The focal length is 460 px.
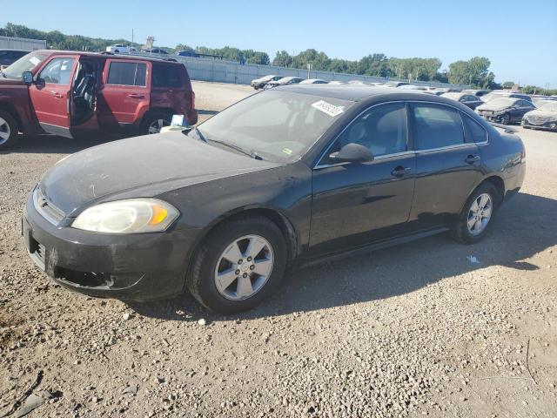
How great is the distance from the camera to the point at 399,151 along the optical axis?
4246 millimetres

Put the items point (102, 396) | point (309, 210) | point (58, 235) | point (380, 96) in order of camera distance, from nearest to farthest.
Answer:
point (102, 396)
point (58, 235)
point (309, 210)
point (380, 96)

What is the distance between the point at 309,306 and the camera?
3.62m

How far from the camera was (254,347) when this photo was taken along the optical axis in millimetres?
3068

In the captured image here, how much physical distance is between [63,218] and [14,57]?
1858cm

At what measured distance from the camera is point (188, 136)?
175 inches

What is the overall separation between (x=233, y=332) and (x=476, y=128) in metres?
3.56

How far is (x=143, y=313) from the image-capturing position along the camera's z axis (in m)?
3.31

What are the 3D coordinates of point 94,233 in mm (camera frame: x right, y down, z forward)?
(-1151, 155, 2902)

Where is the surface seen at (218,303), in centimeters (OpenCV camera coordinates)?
(-42, 67, 327)

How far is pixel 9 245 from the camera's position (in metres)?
4.16

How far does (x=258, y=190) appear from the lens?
3.31 m

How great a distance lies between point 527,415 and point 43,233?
318cm

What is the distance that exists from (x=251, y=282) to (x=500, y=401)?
1766 mm

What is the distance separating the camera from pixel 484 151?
5035 mm

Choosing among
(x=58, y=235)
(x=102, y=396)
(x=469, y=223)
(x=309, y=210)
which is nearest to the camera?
(x=102, y=396)

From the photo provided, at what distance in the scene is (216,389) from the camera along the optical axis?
8.66 feet

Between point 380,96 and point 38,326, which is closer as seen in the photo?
point 38,326

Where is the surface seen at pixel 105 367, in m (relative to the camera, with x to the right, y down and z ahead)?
(-1.02, 0.93, 2.73)

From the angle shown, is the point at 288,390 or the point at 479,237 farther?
the point at 479,237

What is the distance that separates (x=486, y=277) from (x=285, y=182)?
236 cm

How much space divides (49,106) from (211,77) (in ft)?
152

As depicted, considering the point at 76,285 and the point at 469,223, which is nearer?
the point at 76,285
